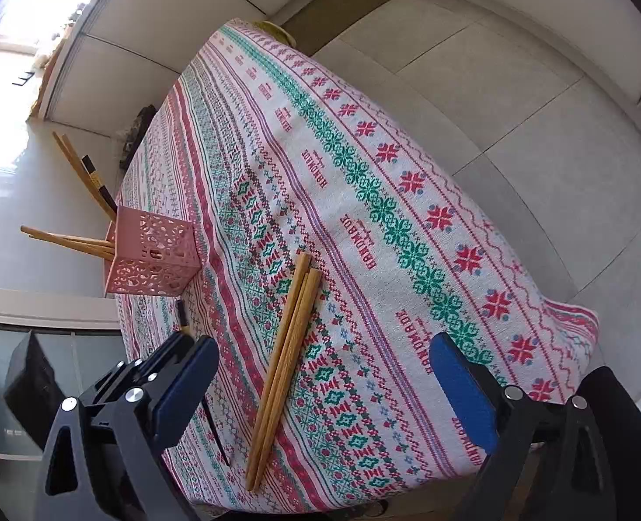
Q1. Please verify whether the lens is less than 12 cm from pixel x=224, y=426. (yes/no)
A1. No

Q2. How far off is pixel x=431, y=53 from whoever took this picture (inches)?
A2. I'd estimate 17.8 in.

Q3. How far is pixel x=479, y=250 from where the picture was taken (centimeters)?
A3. Maybe 12.4 cm.

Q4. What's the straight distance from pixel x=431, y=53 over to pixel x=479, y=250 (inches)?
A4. It's about 23.9 in.

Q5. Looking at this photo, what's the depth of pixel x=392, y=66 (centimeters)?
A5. Close to 50.9 cm.

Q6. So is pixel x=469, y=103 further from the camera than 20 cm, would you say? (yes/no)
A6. Yes

